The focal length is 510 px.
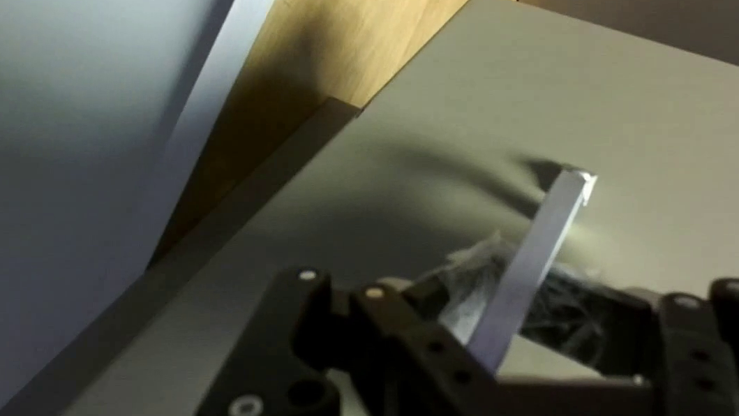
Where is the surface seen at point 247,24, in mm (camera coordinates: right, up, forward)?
(-74, 112, 319)

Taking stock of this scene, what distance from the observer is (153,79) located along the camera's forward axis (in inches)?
13.00

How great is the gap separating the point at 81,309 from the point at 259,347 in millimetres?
318

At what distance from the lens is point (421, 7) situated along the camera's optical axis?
51.0 cm

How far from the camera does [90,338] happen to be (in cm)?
32.2

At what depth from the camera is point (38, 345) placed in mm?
343

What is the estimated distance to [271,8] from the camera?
0.328 metres

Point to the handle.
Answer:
(535, 250)

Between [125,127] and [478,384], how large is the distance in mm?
310

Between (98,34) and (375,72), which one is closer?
(98,34)

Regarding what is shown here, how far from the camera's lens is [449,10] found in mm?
576

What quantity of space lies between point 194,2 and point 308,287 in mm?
272

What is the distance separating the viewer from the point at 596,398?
0.089m

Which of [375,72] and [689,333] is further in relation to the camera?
[375,72]

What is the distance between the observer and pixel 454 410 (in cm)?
7.7

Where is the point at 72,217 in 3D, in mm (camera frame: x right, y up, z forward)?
(-185, -6, 329)

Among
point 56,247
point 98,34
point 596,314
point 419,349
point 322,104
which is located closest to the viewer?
point 419,349

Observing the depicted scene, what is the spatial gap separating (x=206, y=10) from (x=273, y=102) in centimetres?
7.1
